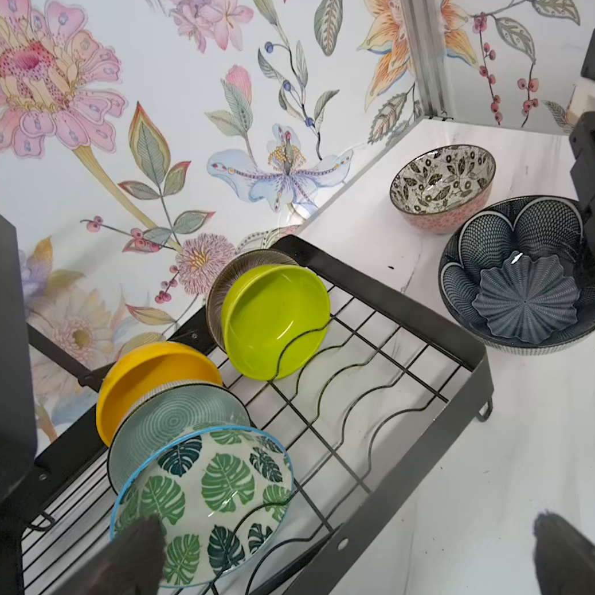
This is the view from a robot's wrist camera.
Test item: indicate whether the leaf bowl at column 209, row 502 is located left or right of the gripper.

Left

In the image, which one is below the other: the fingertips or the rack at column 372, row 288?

The fingertips

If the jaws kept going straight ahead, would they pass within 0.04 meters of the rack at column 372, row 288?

No

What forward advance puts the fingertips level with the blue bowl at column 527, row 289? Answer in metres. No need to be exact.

0.21 meters

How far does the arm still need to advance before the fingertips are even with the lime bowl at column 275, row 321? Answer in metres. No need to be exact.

0.30 meters

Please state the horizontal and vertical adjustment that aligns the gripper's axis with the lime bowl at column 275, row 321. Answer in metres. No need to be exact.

0.07 meters to the left; 0.10 meters down

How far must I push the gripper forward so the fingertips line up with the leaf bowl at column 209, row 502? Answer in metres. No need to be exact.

0.16 meters

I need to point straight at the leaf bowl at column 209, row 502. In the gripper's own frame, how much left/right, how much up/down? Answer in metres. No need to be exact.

0.11 meters to the left; 0.18 meters down

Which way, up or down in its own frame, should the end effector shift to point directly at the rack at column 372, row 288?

Down

